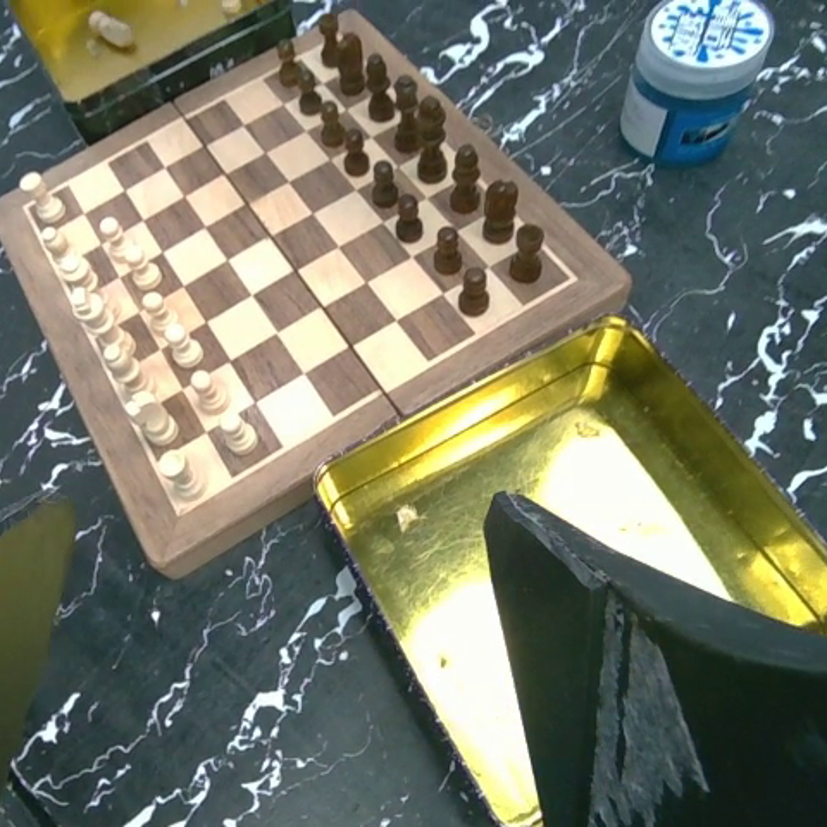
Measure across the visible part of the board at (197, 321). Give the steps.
True span ~ 14.2 cm
Edges: (74, 398), (289, 264)
Span in the image = sqrt((289 - 74)**2 + (398 - 264)**2) = 253 px
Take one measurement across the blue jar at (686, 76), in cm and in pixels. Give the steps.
True span ~ 6.2 cm
Edges: (635, 63), (750, 94)
Span in the image = sqrt((750 - 635)**2 + (94 - 63)**2) = 119 px
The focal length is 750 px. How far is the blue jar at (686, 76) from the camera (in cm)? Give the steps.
Distance from the camera = focal length * true span / span in the image = 750 * 6.2 / 119 = 39.1 cm
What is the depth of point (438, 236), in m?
0.393
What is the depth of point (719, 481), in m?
0.341
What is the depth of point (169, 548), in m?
0.367
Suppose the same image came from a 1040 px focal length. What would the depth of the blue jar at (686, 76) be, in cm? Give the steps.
Distance from the camera = focal length * true span / span in the image = 1040 * 6.2 / 119 = 54.2 cm
